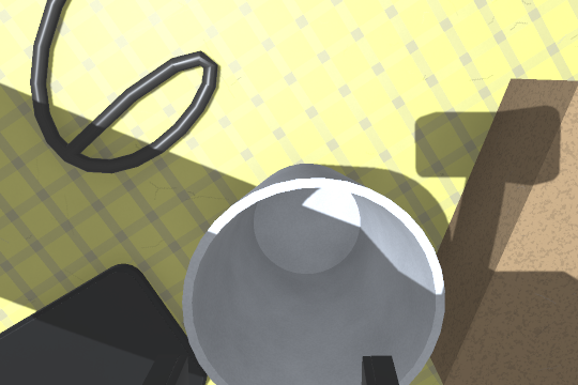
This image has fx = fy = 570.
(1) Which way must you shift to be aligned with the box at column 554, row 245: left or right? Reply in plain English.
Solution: Right, that's it.
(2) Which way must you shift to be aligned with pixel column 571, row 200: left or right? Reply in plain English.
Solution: Right, that's it.
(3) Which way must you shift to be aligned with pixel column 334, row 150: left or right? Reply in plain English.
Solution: Right, that's it.
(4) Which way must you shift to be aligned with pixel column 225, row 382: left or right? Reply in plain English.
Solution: Left, that's it.
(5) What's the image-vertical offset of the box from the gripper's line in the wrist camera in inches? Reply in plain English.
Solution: It's 0.5 inches up.
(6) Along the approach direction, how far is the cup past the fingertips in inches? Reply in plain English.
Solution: Around 4.7 inches to go.
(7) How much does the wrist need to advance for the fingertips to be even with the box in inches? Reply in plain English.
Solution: 2.8 inches in the pointing direction.
